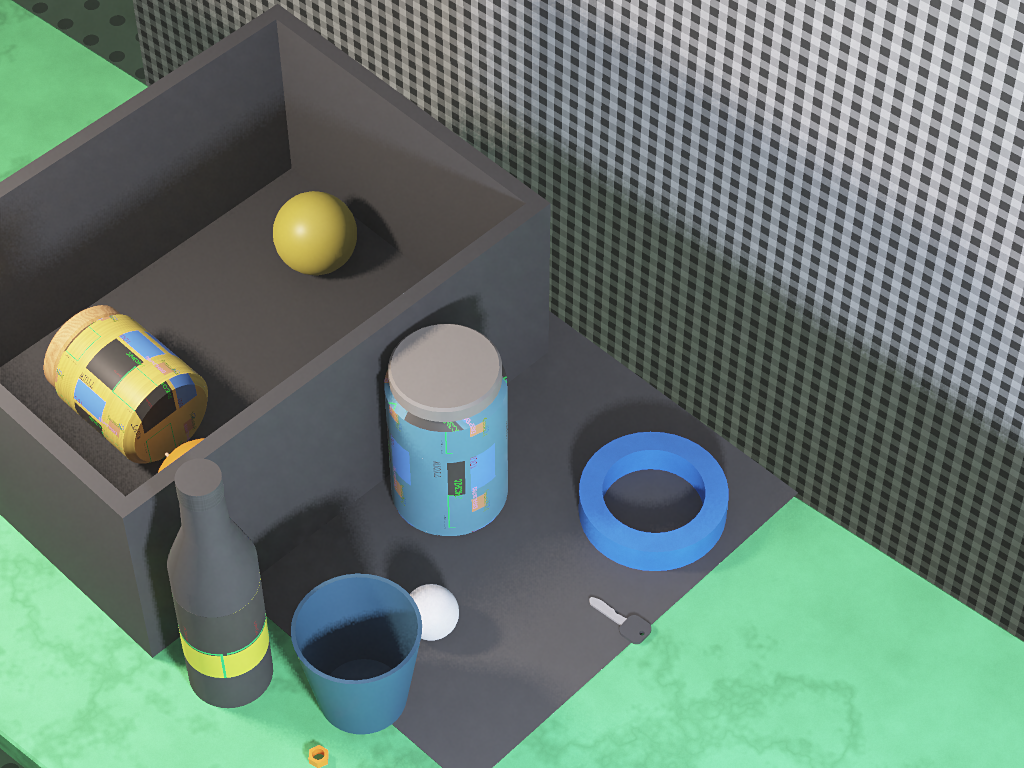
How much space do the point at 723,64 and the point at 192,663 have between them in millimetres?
734

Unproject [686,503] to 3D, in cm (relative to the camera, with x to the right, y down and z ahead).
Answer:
(13.0, 8.9, 186.0)

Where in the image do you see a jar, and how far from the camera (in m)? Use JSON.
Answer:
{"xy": [125, 383], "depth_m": 1.829}

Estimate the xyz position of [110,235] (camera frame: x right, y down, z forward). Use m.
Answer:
(-0.313, -0.116, 1.946)

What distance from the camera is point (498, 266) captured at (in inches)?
71.53

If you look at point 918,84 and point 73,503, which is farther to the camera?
point 918,84

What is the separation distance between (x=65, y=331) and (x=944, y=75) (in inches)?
27.82

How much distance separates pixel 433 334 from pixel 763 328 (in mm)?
632

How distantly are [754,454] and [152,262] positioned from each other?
72.5cm

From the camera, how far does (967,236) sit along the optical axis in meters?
2.054

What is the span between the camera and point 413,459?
177.3 cm

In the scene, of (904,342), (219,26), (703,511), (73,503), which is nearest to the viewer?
(73,503)

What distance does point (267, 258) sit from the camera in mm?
2010

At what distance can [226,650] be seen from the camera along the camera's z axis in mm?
1693

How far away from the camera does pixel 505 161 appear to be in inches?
96.14

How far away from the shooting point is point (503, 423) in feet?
5.825

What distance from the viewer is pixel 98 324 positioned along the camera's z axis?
1.861 m

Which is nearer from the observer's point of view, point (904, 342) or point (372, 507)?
point (372, 507)
